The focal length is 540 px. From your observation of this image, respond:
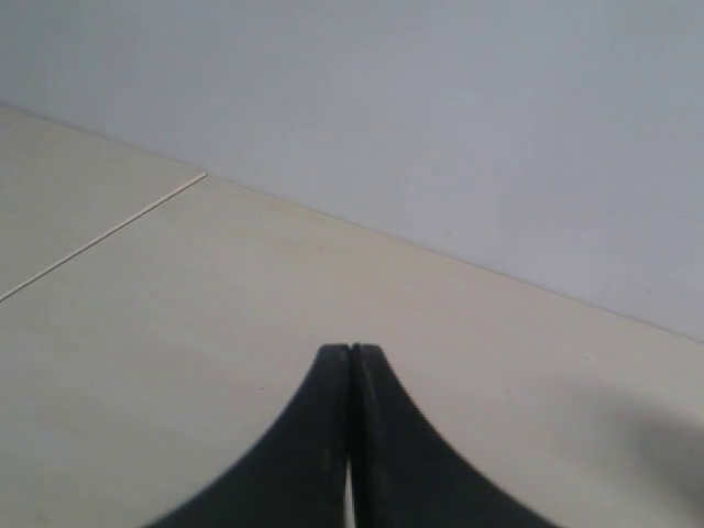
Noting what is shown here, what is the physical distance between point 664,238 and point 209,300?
0.52 meters

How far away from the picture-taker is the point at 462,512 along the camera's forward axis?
0.201ft

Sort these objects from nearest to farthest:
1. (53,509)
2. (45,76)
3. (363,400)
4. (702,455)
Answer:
(363,400), (53,509), (702,455), (45,76)

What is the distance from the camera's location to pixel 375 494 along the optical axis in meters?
0.07

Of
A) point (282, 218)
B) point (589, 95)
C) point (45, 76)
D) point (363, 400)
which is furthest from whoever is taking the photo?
point (45, 76)

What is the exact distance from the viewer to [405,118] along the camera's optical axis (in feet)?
2.18

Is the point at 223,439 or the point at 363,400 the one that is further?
the point at 223,439

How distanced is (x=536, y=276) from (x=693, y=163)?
0.707ft

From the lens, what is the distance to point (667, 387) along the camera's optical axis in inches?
22.66

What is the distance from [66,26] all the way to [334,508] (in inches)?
33.17

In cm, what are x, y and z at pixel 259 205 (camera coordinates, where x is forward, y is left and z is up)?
(73.2, 12.3, 4.6)

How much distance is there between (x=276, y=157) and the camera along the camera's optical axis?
0.74m

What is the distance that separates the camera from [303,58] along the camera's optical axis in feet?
2.19

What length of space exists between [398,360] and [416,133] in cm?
29.1

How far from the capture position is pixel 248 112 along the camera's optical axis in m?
0.72

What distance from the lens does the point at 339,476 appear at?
71 mm

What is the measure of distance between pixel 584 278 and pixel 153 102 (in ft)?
2.03

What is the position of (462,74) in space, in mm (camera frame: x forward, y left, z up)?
(623, -129, 189)

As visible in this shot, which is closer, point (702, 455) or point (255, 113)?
point (702, 455)

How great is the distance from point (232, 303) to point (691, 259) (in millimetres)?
527

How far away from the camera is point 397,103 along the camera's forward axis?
65.8 centimetres

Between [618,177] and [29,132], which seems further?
[29,132]

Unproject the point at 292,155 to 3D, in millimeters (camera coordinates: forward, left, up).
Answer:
(729, 78, 113)
